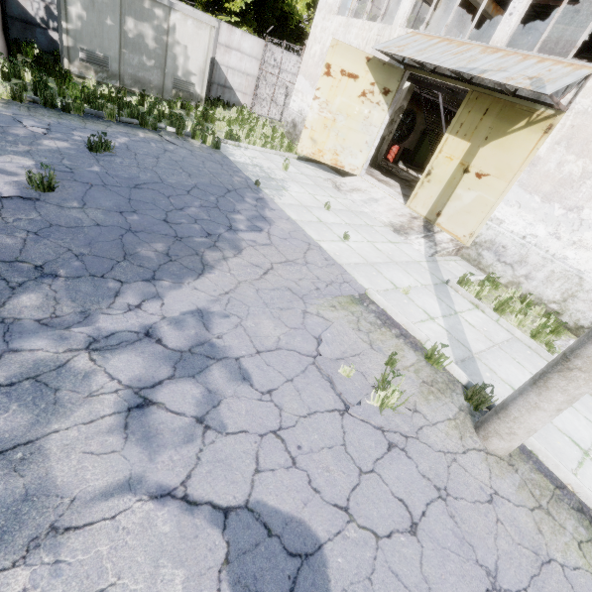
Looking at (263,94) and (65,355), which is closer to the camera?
(65,355)

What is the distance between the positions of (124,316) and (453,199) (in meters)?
10.5

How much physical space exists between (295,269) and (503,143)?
7.84 metres

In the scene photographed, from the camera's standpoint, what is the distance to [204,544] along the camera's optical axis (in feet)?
7.73

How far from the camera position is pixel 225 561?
232 centimetres

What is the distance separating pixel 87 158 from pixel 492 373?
9298mm

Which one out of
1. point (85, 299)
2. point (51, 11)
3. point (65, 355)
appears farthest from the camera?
point (51, 11)

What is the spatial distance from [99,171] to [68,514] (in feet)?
21.8

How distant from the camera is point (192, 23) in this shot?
13290mm

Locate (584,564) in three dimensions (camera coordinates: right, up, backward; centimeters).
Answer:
(299, -279, -326)

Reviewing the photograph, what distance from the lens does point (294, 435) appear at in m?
3.32

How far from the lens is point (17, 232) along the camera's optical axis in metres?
4.38

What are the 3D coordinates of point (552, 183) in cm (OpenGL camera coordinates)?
(681, 296, -849)

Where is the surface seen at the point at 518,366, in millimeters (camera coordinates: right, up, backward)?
(4256, -1355, -6084)

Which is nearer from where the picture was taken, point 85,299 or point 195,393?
point 195,393

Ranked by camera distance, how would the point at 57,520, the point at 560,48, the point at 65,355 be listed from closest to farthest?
the point at 57,520 → the point at 65,355 → the point at 560,48

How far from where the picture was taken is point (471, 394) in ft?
15.2

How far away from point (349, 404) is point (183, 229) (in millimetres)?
4317

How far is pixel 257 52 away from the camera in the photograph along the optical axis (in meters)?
18.5

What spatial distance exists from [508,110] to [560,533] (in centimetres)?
1022

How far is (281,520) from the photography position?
2.66m

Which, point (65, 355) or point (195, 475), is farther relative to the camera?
point (65, 355)

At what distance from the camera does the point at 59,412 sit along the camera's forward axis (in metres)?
2.75
